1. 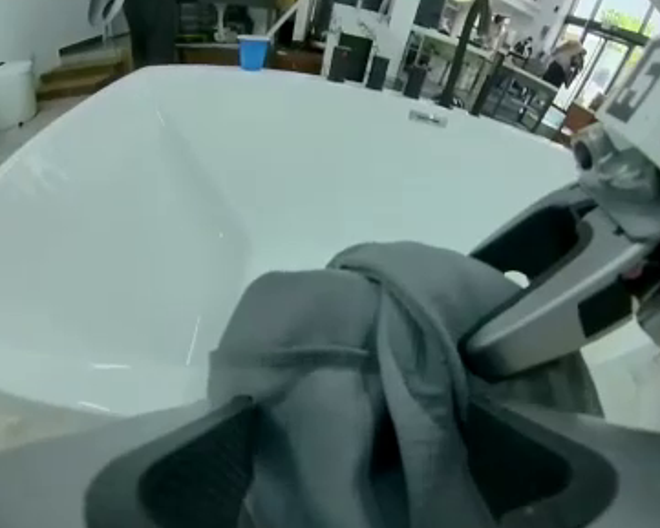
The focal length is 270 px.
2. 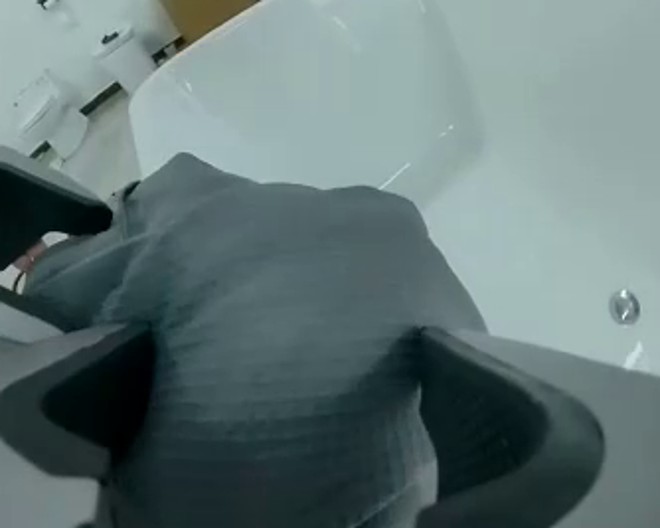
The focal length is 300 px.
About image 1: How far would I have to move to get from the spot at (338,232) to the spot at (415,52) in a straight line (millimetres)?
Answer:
Between the spot at (338,232) and the spot at (415,52), the distance is 2494 mm.
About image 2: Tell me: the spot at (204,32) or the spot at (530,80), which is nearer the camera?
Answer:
Of the spot at (530,80) and the spot at (204,32), the one nearer the lens is the spot at (530,80).
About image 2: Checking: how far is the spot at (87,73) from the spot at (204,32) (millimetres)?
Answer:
The direct distance between the spot at (87,73) and the spot at (204,32) works out to 1272 mm.
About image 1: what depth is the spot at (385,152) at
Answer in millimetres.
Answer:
Measured from the camera, the spot at (385,152) is 678 mm away.
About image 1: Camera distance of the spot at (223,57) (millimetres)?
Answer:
The estimated depth of the spot at (223,57) from the camera is 1994 mm.
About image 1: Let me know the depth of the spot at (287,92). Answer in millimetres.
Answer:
The estimated depth of the spot at (287,92) from the camera is 580 mm.
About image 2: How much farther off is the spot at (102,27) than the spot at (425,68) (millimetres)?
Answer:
The extra depth of the spot at (102,27) over the spot at (425,68) is 954 mm.
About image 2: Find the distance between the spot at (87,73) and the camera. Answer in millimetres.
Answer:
From the look of it, the spot at (87,73) is 1700 mm from the camera.
